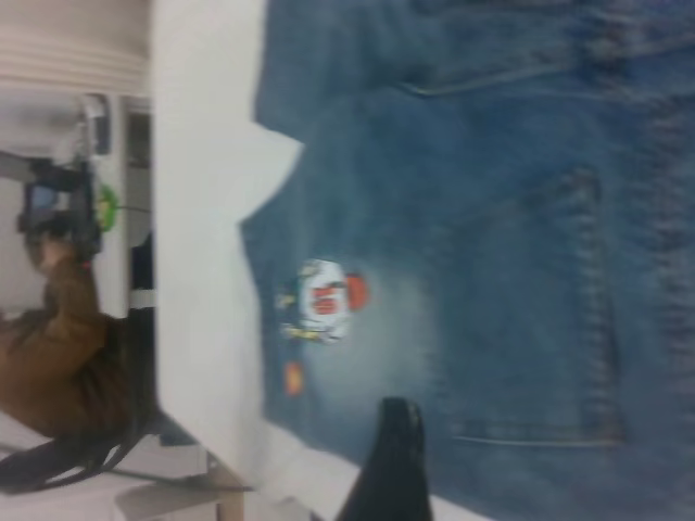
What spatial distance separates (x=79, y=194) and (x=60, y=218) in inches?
12.74

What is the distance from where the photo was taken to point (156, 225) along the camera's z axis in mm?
932

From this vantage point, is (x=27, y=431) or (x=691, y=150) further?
(x=27, y=431)

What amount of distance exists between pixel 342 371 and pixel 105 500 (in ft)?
11.240

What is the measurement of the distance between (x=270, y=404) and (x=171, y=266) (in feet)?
1.193

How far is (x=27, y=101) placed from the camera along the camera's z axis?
2391 millimetres

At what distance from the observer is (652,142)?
25.3cm

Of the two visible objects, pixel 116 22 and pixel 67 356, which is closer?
pixel 116 22

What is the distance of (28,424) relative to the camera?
2.148 meters

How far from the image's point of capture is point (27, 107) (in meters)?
2.447

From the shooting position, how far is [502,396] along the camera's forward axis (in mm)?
328

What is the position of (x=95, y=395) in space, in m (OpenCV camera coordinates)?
(-0.792, 0.414, 2.141)

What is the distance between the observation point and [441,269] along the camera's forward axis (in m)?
0.366

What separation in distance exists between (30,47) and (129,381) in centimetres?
141.4

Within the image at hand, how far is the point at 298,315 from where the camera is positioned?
0.508m

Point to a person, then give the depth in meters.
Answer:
[48,347], 2.007 meters

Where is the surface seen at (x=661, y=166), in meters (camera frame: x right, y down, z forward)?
(0.120, -0.038, 0.249)

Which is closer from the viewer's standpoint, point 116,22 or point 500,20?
point 500,20
